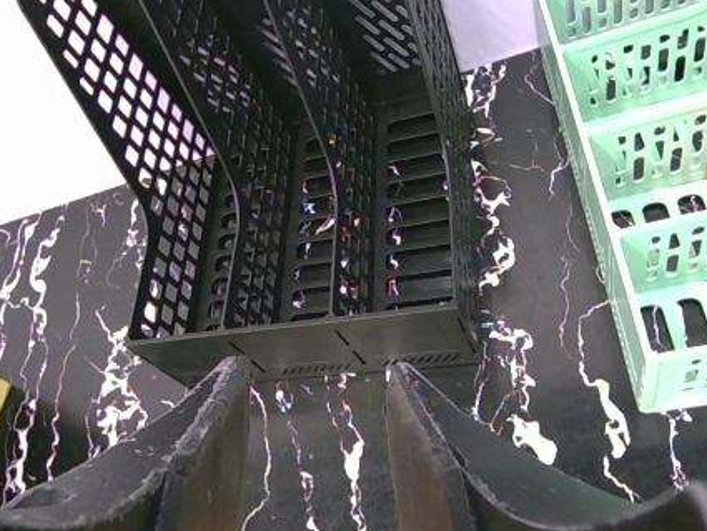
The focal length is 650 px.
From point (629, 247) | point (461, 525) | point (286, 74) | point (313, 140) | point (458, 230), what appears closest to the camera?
point (461, 525)

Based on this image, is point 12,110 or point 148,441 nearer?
point 148,441

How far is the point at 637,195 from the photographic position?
1.619 ft

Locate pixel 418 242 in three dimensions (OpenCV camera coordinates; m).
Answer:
(0.053, -0.019, 0.546)

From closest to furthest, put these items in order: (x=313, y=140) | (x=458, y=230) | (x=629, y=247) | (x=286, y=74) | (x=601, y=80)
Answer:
(x=629, y=247)
(x=458, y=230)
(x=601, y=80)
(x=286, y=74)
(x=313, y=140)

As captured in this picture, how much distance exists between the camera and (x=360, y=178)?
540mm

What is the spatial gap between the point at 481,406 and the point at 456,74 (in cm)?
27.1

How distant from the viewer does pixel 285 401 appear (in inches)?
20.13

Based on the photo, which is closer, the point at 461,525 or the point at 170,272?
the point at 461,525

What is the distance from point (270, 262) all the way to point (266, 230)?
0.029 m

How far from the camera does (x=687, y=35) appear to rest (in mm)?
480

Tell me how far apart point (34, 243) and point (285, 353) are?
39.9 centimetres

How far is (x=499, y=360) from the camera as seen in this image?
47.1 centimetres

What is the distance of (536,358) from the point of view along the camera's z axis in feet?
1.520

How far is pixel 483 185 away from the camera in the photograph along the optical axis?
0.551 metres

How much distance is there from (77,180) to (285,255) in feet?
0.926

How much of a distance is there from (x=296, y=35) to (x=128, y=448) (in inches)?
15.45

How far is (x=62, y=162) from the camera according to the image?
67.5 cm

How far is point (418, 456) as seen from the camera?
0.105m

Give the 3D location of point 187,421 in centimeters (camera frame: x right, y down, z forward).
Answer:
(-2.7, 2.5, 10.4)

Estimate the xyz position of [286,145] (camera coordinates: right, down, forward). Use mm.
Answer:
(-64, -113, 623)

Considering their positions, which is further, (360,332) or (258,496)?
(258,496)

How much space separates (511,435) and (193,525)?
383mm
